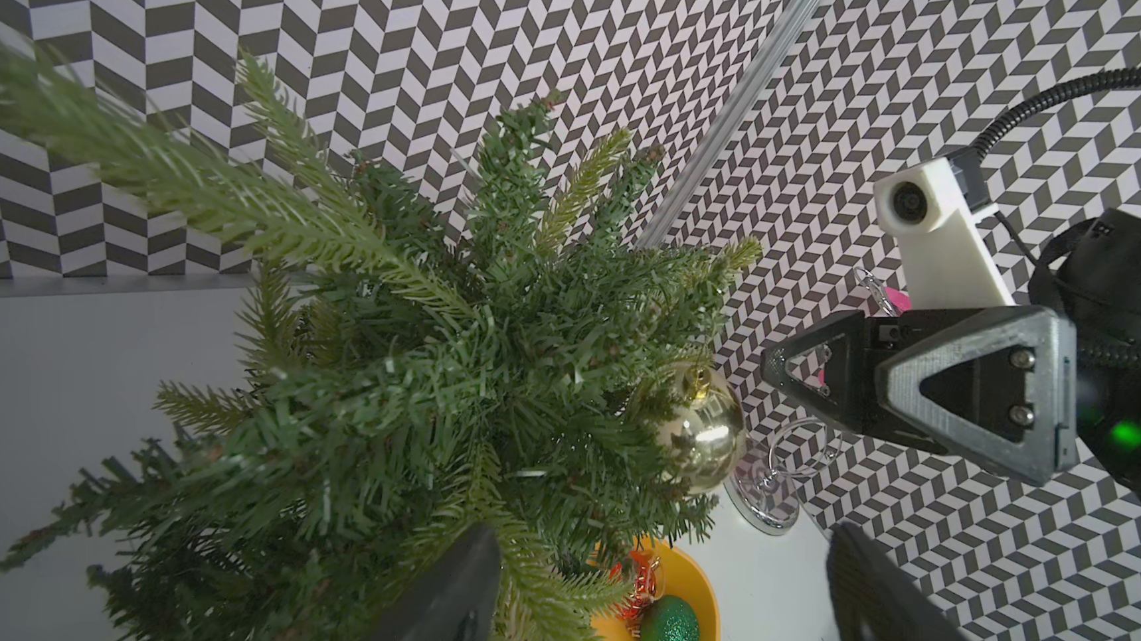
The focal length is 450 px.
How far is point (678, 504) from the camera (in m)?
0.190
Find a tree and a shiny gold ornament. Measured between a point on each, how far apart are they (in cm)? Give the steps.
Tree: at (461, 389), depth ≈ 13.8 cm
Shiny gold ornament: at (704, 436), depth ≈ 19.0 cm
Gap in the image plane ≈ 9.0 cm
Depth gap = 19.0 − 13.8 = 5.2 cm
Total distance = √(gap in the image plane² + depth gap²) = √(9.0² + 5.2²) = 10.4 cm
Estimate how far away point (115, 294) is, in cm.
39.9
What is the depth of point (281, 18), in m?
0.358
